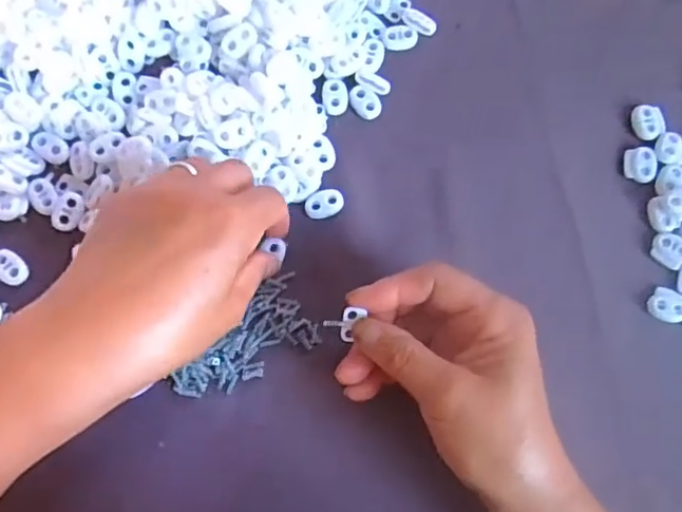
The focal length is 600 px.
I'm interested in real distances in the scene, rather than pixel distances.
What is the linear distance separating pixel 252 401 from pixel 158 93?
7.30 inches

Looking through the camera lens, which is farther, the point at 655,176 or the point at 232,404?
the point at 655,176

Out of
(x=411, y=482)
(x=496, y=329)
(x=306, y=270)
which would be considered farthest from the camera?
(x=306, y=270)

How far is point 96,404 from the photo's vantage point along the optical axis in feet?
0.783

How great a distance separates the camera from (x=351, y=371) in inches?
11.88

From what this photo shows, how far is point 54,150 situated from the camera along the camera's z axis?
0.349 metres

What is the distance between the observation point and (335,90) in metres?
0.371

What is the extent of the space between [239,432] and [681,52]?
1.202ft

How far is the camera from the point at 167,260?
24.9 centimetres

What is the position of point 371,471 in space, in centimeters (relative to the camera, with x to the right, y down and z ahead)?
(1.6, 11.8, 32.4)

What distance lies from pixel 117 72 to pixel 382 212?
0.180 metres

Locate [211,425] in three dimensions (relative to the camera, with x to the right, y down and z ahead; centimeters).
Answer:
(-7.1, 9.3, 32.3)

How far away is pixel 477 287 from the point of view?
28.2cm

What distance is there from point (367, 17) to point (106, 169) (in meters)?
0.185

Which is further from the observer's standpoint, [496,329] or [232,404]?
[232,404]

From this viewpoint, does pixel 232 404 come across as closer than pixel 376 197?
Yes

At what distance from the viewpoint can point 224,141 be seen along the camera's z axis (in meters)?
0.345

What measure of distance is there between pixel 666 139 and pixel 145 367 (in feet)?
1.092

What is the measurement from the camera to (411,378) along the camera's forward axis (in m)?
0.274

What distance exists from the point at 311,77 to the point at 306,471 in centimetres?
23.0

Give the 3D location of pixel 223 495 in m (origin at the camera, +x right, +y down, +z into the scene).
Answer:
(-0.063, 0.128, 0.313)

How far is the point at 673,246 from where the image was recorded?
0.358 metres

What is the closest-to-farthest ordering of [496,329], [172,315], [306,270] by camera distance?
[172,315] < [496,329] < [306,270]
